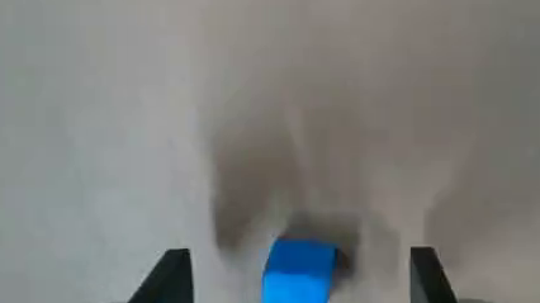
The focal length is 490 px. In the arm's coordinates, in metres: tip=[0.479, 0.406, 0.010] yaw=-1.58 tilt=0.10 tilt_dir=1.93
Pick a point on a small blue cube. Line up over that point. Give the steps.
Small blue cube: pixel (298, 287)
Where the gripper would land: (304, 260)
Gap right in the picture: about 0.001 m
Gap up in the picture: about 0.003 m
Picture right, in the arm's axes = (cos(yaw), sin(yaw)) = (cos(-1.58), sin(-1.58)) = (-0.009, -1.000)
Picture up, in the arm's axes = (-sin(yaw), cos(yaw)) = (1.000, -0.009)
Move = gap right * picture right + gap up * picture up = 0.001 * (-0.009, -1.000) + 0.003 * (1.000, -0.009) = (0.003, -0.001) m
Target = tip + move = (0.479, 0.406) + (0.003, -0.001) = (0.482, 0.405) m
Distance to move = sqrt(0.003^2 + (-0.001)^2) = 0.003 m
Already lined up (within 0.02 m)? 0.003 < 0.02, so yes
